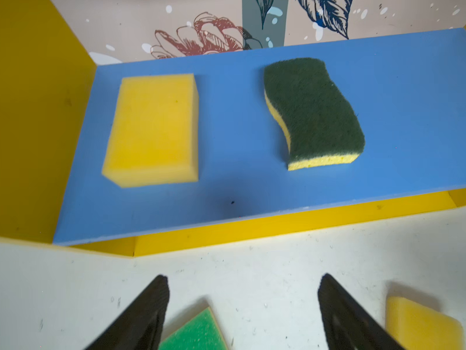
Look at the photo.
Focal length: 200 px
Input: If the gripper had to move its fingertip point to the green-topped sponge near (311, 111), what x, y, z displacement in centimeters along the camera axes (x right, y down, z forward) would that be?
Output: (6.5, -10.2, 8.8)
